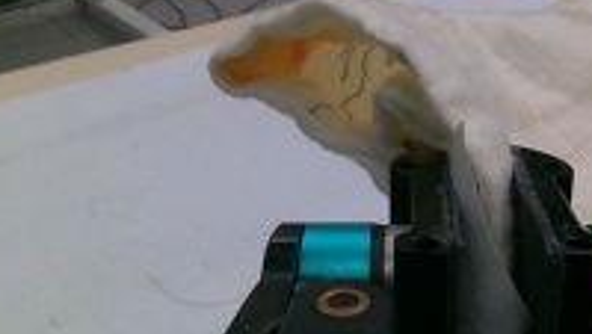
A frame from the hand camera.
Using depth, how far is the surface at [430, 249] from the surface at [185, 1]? 2.173 m
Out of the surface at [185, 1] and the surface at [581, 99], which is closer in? the surface at [581, 99]
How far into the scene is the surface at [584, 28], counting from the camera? 0.182 m
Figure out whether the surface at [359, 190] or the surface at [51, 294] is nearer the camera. the surface at [51, 294]
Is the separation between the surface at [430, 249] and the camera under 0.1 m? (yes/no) yes
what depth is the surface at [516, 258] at 0.090 m
